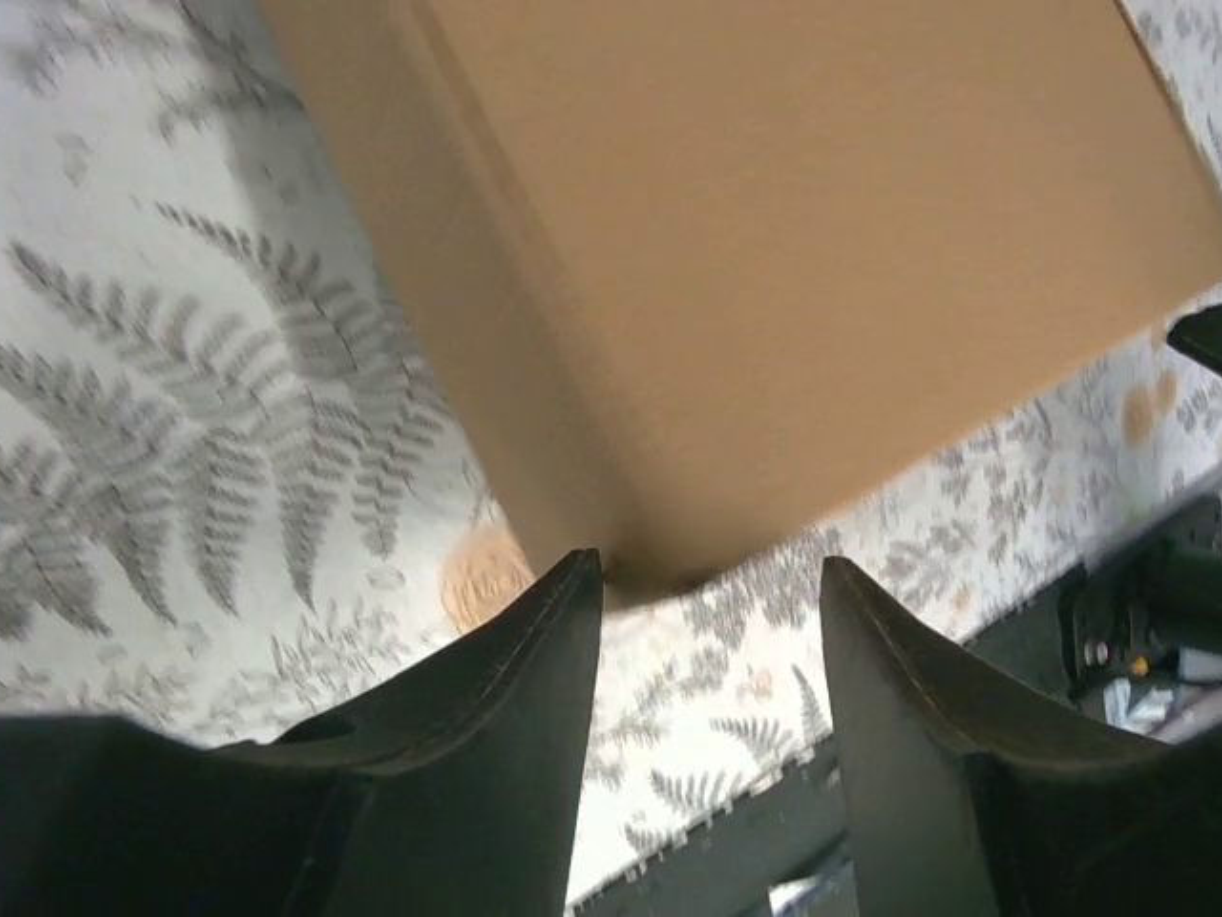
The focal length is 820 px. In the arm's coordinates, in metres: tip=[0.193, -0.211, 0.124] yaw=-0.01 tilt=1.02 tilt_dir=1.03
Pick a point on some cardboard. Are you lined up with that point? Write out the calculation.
Cardboard: at (766, 228)
Going straight down, the gripper lands at: (715, 570)
Gap right in the picture ≈ 0.022 m
Gap up in the picture ≈ 0.066 m
Picture right, in the arm's axes = (cos(yaw), sin(yaw)) = (cos(-0.01), sin(-0.01)) = (1.000, -0.010)
Picture up, in the arm's axes = (-sin(yaw), cos(yaw)) = (0.010, 1.000)
Move = gap right × picture right + gap up × picture up = 0.022 × (1.000, -0.010) + 0.066 × (0.010, 1.000) = (0.023, 0.066) m
Goal = tip + move = (0.193, -0.211) + (0.023, 0.066) = (0.216, -0.145) m
Distance to move = √(0.023² + 0.066²) = 0.070 m
Lined up (within 0.02 m)? 0.070 ≥ 0.02, so no
